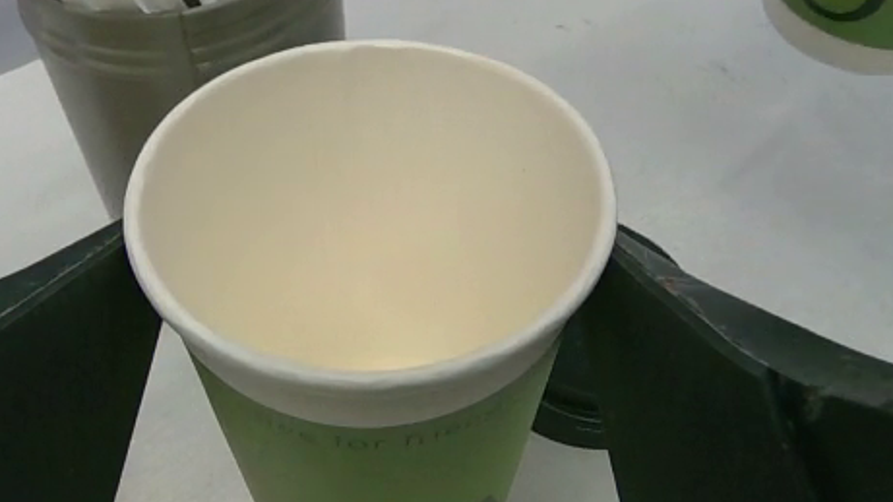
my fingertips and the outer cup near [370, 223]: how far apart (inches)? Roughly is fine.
~1 inch
